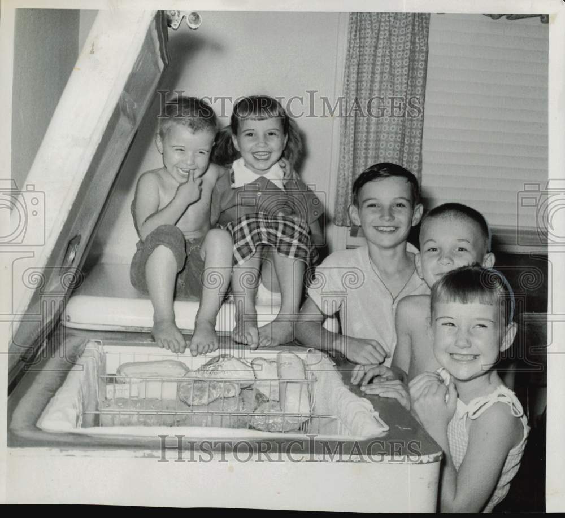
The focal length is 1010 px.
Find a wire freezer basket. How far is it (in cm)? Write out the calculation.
Pixel: (221, 396)
Opposite edges: (57, 390), (370, 404)
Size in the image = √((370 − 57)² + (404 − 390)²) = 313 px
True size ≈ 54.0 cm
Depth = focal length × true size ÷ size in the image = 1010 × 54.0 ÷ 313 = 174.2 cm
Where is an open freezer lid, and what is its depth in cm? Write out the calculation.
Pixel: (79, 167)
Opposite edges: (8, 382), (135, 12)
Size in the image = √((135 − 8)² + (382 − 12)²) = 391 px
True size ≈ 65.1 cm
Depth = focal length × true size ÷ size in the image = 1010 × 65.1 ÷ 391 = 168.2 cm
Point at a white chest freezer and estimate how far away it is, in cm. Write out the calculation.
Pixel: (148, 414)
Opposite edges: (37, 157), (274, 505)
Size in the image = √((274 − 37)² + (505 − 157)²) = 421 px
True size ≈ 70.4 cm
Depth = focal length × true size ÷ size in the image = 1010 × 70.4 ÷ 421 = 168.9 cm
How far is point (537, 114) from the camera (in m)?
1.803
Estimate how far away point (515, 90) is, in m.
1.806
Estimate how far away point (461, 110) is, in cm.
182.8
